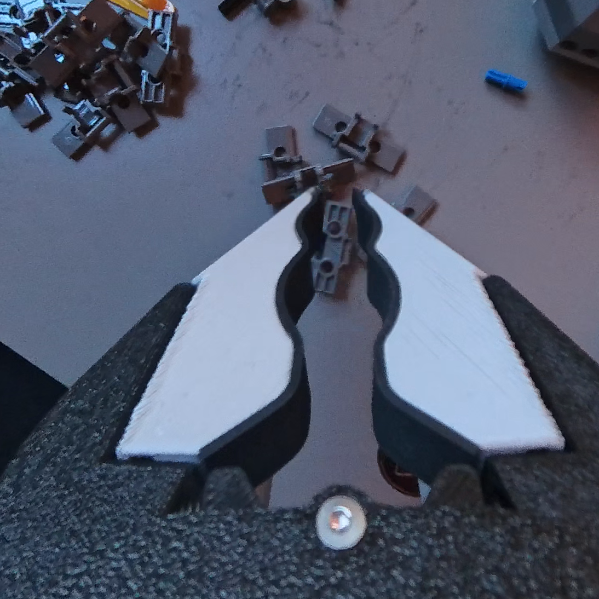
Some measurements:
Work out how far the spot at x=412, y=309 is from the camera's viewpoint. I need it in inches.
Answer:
Approximately 3.4 in
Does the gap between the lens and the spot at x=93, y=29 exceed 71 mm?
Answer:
Yes
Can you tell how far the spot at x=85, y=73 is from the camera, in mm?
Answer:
Approximately 174 mm
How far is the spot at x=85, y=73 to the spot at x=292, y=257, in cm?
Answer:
Approximately 13.6 cm
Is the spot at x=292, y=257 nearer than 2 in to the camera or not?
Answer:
No
